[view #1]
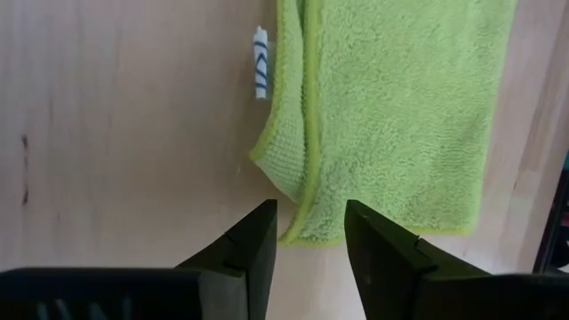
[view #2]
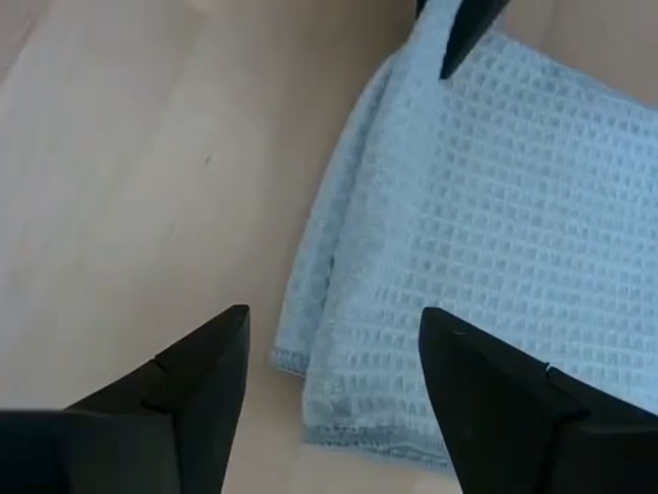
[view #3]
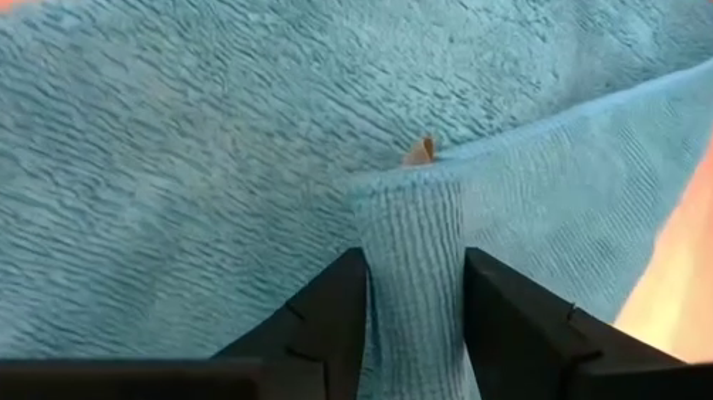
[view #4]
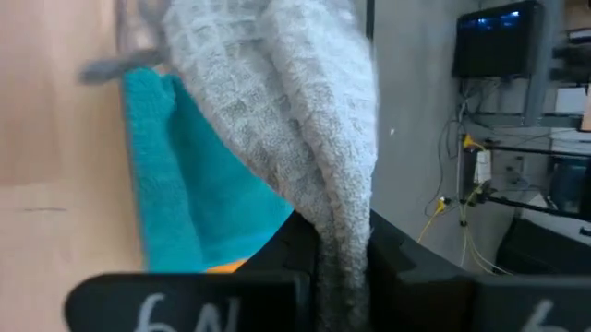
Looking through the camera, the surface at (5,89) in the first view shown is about 7.4 cm away.
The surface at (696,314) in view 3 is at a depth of 17.9 cm.
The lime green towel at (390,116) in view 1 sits 13.7 cm from the camera.
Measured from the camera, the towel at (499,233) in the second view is 18.5 cm away.
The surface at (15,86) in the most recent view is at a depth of 18.8 cm.
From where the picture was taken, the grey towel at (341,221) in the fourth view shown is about 7.9 cm away.
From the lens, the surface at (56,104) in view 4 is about 20.2 cm away.
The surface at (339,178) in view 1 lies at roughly 12.4 cm from the camera.
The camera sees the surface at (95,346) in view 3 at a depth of 10.6 cm.
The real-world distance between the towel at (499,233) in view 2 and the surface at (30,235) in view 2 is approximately 17.1 cm.
